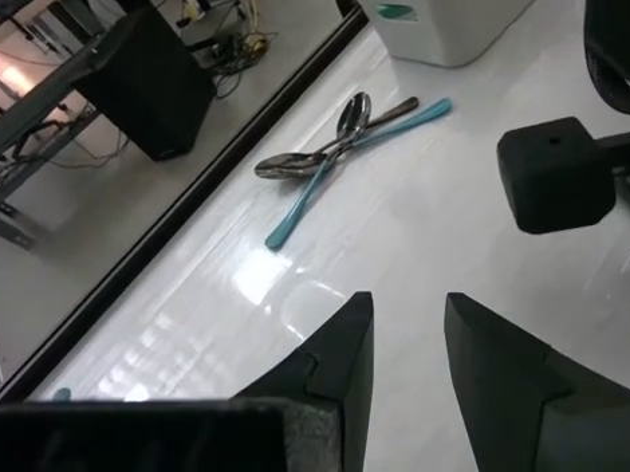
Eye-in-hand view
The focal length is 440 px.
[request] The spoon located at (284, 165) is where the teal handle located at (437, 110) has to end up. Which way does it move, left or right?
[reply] left
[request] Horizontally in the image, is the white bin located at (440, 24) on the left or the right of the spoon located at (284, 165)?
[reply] right
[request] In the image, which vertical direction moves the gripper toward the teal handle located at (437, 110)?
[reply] up
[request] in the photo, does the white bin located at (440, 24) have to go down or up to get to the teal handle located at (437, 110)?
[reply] down
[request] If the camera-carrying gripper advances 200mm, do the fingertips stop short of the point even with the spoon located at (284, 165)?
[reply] yep
